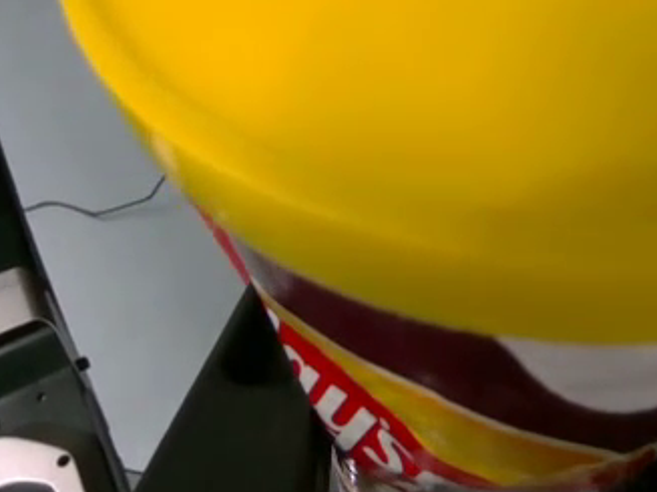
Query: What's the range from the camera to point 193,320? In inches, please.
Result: 52.9
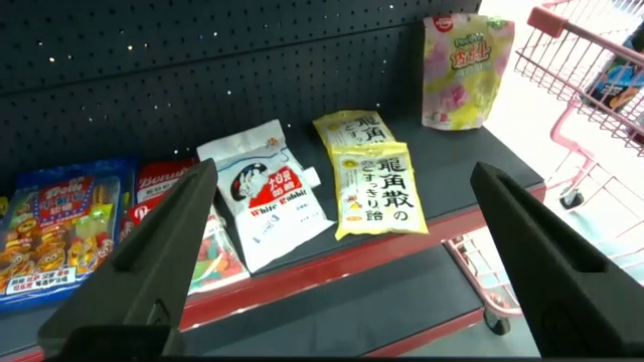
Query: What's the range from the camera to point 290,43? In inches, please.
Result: 21.2
